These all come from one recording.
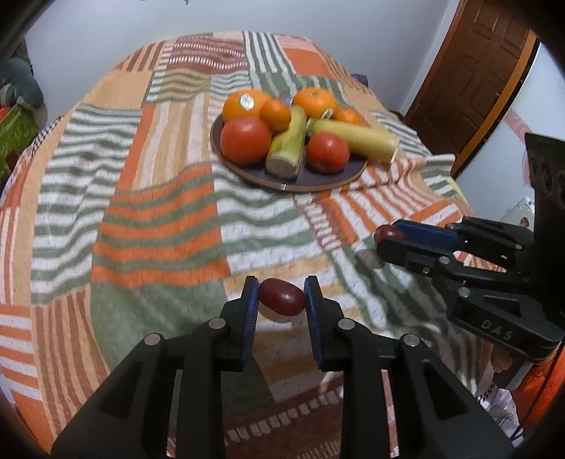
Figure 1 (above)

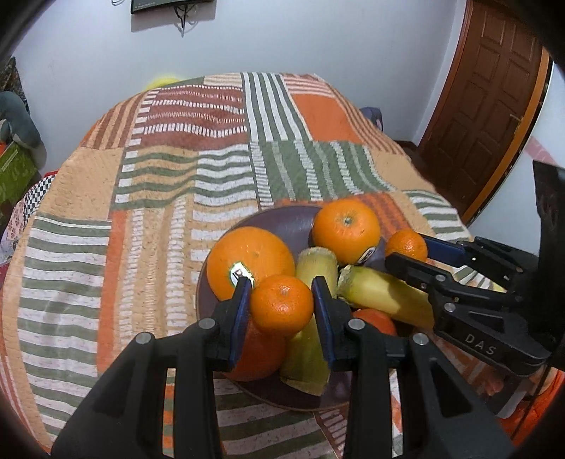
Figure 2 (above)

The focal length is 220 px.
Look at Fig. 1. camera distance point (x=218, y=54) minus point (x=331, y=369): 29.1 centimeters
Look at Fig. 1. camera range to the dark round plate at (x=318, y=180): 21.2 centimeters
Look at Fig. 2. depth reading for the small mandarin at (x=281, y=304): 10.0 centimeters
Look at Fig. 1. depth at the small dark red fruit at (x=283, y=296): 11.4 centimeters
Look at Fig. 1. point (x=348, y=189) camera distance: 22.1 centimeters
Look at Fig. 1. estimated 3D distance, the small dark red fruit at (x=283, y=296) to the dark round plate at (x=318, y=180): 13.4 centimeters
